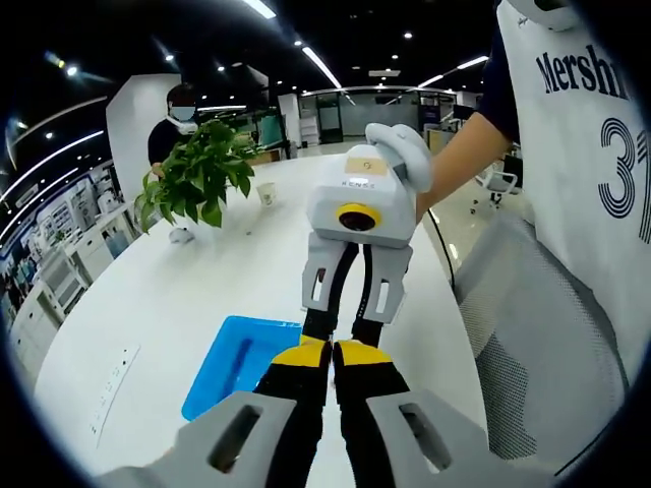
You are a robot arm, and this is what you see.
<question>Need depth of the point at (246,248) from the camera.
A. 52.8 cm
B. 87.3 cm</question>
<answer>A</answer>
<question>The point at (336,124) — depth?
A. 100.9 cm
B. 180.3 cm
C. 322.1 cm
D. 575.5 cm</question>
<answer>D</answer>
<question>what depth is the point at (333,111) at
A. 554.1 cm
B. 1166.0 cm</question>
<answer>A</answer>
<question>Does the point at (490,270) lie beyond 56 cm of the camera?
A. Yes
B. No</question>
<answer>B</answer>
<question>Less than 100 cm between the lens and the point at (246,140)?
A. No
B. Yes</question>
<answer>B</answer>
